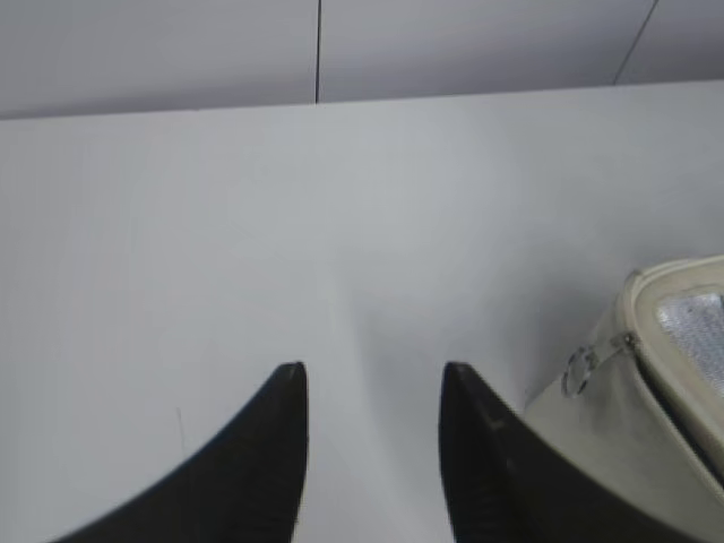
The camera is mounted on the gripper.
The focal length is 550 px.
What's the range from the camera to the point at [431, 248], in centimetres?
approx. 46.1 centimetres
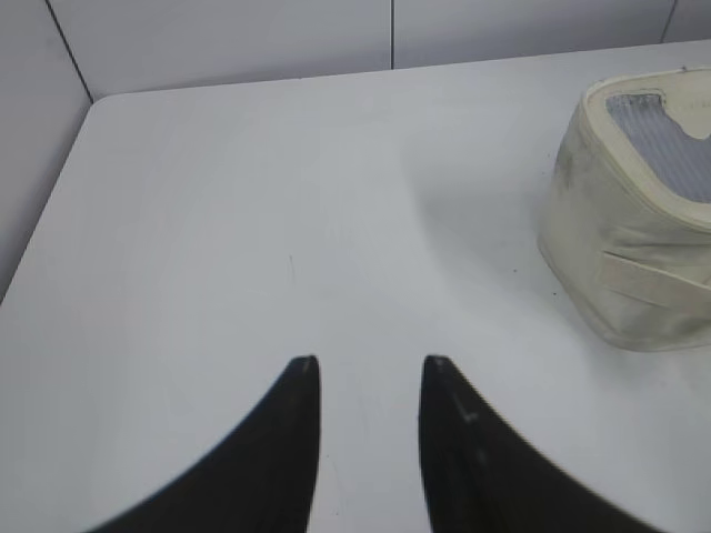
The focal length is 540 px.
What's the range from the camera to the bag seen at [632, 222], in centimetres?
approx. 33.0 centimetres
